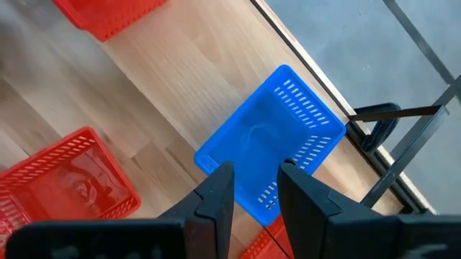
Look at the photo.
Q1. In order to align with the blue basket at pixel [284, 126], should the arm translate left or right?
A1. Right, that's it.

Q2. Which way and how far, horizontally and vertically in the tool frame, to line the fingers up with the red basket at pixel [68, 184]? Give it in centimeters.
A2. To line the gripper up with the red basket at pixel [68, 184] in its own frame, it should move 23.0 centimeters to the left and 11.8 centimeters down.

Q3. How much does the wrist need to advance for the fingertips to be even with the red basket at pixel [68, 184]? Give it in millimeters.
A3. About 164 millimeters, forward only.

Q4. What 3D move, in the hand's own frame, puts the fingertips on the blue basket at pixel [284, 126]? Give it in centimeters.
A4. Go 5.8 centimeters to the right, 5.4 centimeters down and 21.5 centimeters forward.

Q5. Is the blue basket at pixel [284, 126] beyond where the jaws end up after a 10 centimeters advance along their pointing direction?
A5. yes

